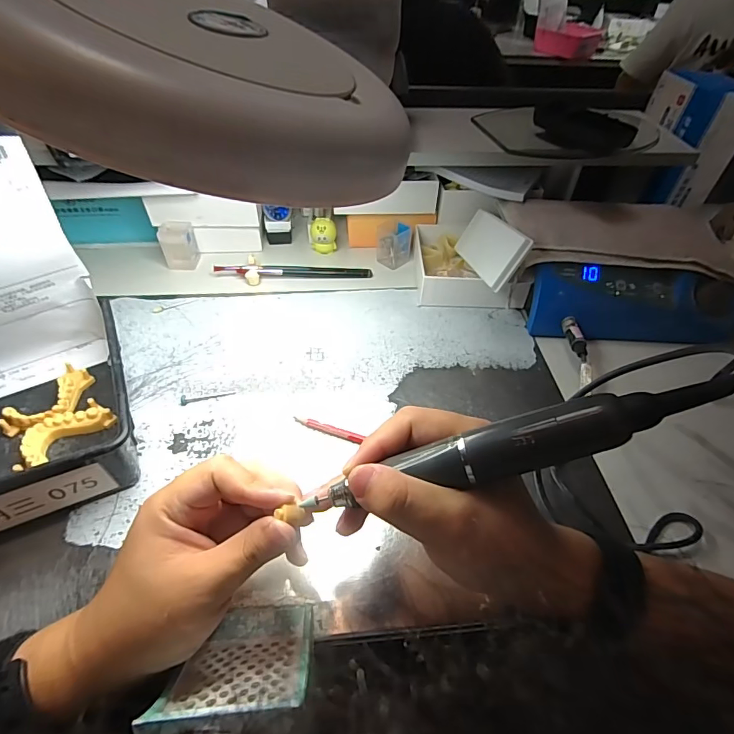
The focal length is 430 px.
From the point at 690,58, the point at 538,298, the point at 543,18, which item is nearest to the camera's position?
the point at 538,298

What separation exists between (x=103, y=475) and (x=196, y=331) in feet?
0.64

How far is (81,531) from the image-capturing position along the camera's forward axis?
1.075 feet

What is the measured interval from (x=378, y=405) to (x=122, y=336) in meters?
0.29

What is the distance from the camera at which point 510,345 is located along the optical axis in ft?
1.55

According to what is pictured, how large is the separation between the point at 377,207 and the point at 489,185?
0.14 m

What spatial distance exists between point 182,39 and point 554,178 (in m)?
0.53

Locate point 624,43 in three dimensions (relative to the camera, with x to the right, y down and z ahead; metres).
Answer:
(0.891, -1.115, 1.485)

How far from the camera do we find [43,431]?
0.37 meters

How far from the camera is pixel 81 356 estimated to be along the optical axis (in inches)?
16.94

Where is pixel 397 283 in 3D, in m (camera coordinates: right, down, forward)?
(0.040, -0.107, 0.555)

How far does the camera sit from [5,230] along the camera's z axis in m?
0.35

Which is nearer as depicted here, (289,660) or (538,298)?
(289,660)

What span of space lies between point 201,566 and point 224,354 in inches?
10.60

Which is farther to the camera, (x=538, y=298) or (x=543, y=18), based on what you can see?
(x=543, y=18)

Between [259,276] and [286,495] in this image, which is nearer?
[286,495]

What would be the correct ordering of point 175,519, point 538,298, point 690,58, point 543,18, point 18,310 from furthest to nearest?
point 543,18
point 690,58
point 538,298
point 18,310
point 175,519

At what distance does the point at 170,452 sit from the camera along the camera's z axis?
37.6 centimetres

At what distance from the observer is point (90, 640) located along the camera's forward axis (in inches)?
8.41

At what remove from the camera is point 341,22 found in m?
0.51

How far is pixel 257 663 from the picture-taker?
0.25m

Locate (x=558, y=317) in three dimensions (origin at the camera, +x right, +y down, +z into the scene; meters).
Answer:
(0.208, -0.054, 0.466)

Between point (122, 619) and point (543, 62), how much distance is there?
180.9 centimetres
